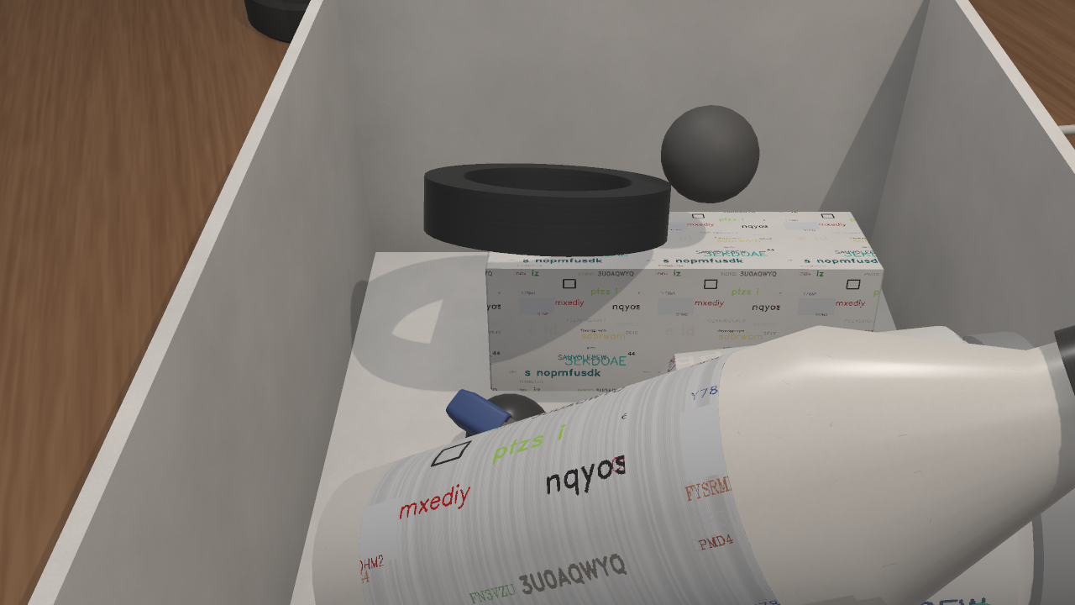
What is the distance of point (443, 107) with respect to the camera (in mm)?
531

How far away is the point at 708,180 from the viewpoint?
16.79 inches

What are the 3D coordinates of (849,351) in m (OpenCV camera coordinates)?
(0.059, 0.009, 0.190)

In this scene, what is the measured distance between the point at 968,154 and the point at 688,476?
12.23 inches

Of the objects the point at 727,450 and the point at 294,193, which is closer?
the point at 727,450

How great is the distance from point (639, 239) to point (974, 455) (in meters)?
0.25

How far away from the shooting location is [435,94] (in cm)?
52.6

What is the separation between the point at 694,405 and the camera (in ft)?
0.65

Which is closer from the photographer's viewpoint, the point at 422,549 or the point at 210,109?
the point at 422,549

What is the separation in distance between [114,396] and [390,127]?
0.20 metres

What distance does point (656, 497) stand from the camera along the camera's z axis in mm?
193

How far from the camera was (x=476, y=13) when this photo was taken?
1.629 ft

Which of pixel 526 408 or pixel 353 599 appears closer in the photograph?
pixel 353 599

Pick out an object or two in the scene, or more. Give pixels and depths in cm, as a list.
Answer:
- ball [710, 154]: 42.2 cm

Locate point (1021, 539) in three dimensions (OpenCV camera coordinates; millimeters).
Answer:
(116, 57, 241)

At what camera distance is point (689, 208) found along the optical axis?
56.9 cm

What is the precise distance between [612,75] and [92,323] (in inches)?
12.37

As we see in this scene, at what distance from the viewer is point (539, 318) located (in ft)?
1.54
